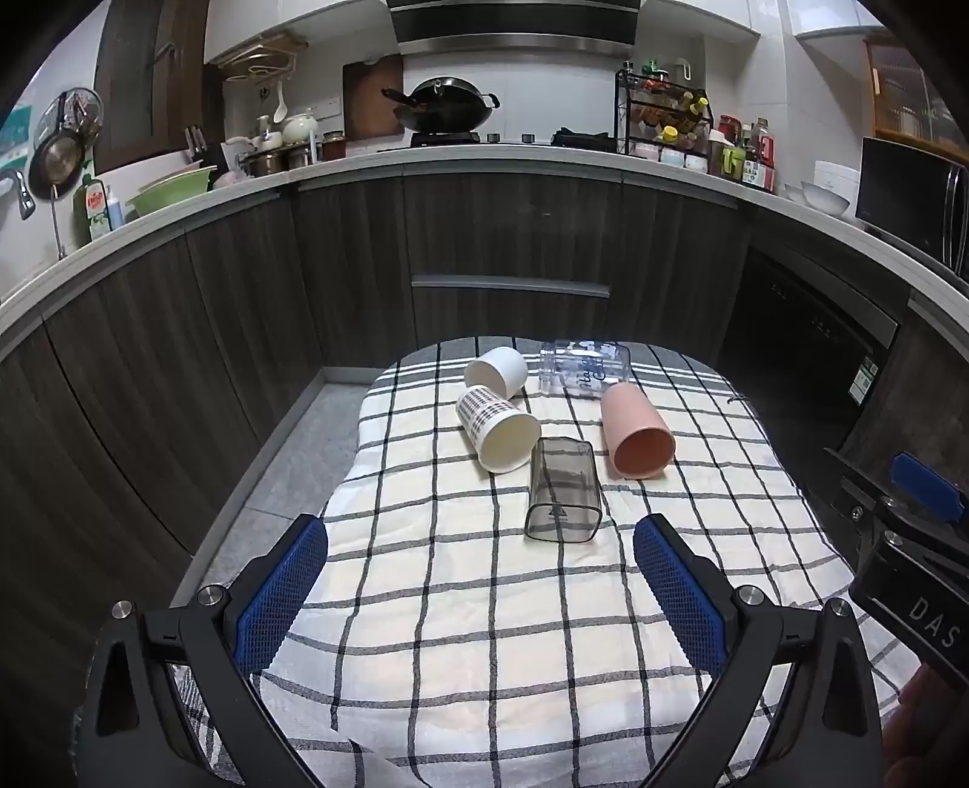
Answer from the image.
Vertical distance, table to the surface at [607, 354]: 6.8 cm
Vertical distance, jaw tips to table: 19.6 cm
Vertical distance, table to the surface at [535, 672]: 0.0 cm
